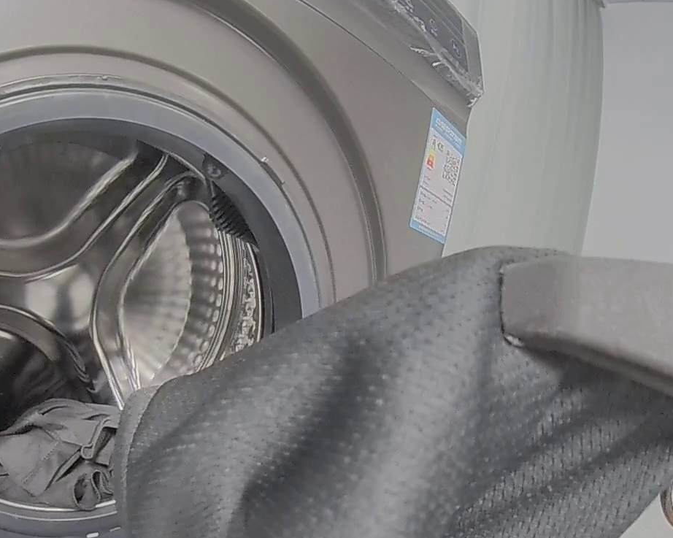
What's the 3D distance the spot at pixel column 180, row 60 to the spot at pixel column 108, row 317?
35.3 centimetres
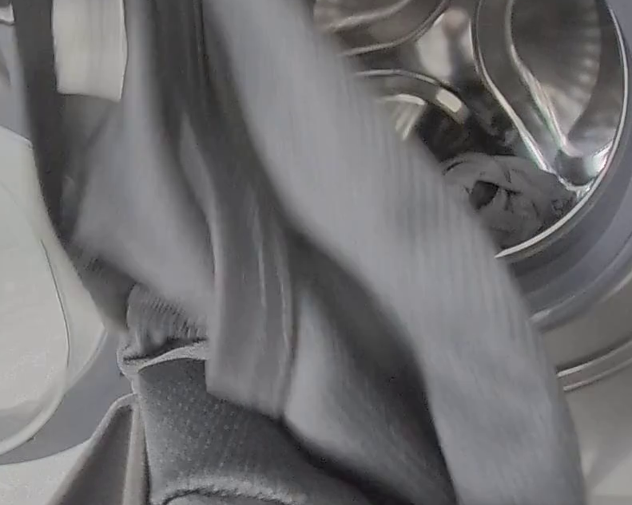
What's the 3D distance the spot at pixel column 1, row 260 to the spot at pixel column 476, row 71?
55.7 centimetres
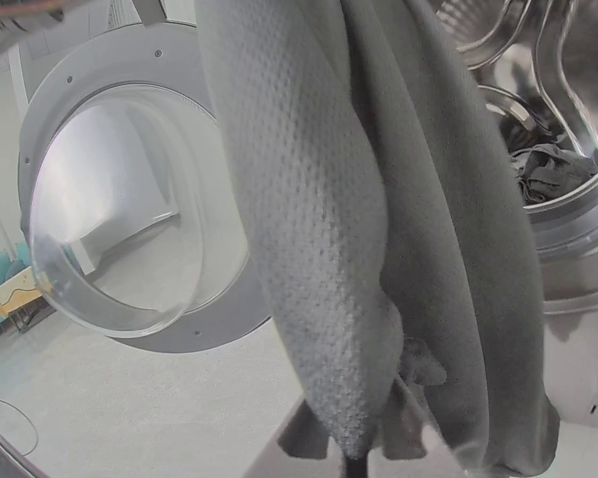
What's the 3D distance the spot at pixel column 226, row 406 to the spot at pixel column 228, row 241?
47.2 centimetres
